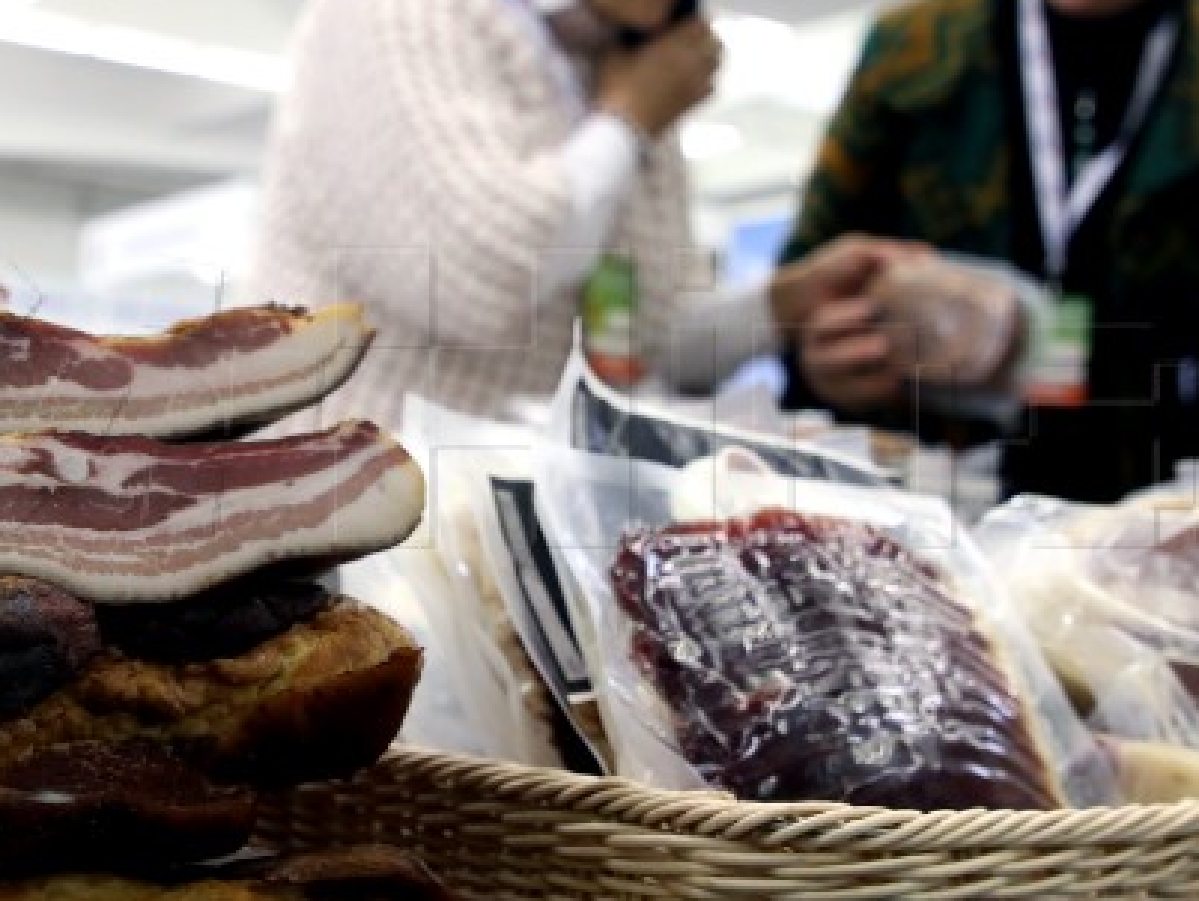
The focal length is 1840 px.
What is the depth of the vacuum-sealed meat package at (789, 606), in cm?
81.1
